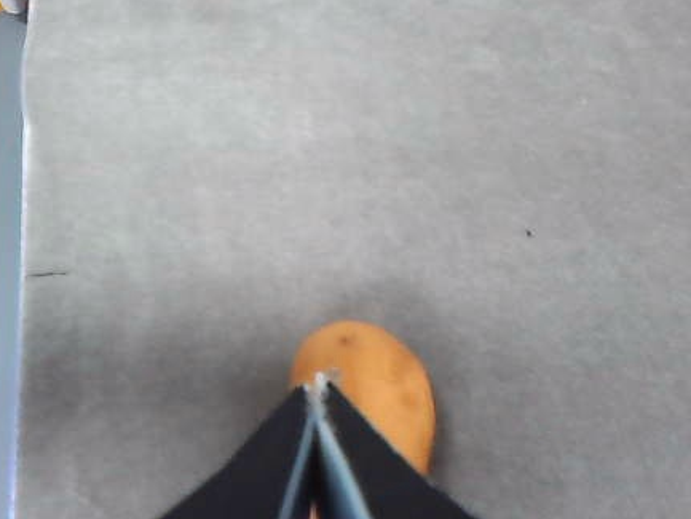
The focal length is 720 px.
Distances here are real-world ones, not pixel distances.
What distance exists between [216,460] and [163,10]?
0.28m

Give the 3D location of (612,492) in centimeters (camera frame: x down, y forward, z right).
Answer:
(10.1, 31.7, 11.5)

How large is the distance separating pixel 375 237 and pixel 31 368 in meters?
0.18

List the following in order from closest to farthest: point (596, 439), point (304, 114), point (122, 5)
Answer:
point (596, 439) → point (304, 114) → point (122, 5)

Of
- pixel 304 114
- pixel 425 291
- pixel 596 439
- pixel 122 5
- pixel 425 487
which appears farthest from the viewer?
pixel 122 5

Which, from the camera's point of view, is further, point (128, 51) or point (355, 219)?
point (128, 51)

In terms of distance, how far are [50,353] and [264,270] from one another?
107 millimetres

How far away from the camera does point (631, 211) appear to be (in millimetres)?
388

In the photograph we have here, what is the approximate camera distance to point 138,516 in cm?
29.7

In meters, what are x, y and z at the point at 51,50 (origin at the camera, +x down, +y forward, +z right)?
(-0.121, 0.414, -0.170)

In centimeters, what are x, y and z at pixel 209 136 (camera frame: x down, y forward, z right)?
(-6.8, 39.3, -7.5)

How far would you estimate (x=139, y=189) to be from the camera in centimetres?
37.4

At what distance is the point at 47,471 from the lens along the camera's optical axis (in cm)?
30.2

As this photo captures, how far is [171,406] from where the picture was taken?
12.61 inches

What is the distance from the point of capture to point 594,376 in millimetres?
342

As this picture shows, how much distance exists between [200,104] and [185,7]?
0.08 m

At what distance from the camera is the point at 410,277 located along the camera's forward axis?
36.1 cm

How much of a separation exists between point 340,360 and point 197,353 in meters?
0.09

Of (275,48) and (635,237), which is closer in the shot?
(635,237)

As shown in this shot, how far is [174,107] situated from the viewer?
1.315 feet

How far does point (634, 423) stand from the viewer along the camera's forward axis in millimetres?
332

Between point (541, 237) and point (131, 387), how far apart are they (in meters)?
0.22

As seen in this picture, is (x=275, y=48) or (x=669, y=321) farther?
(x=275, y=48)
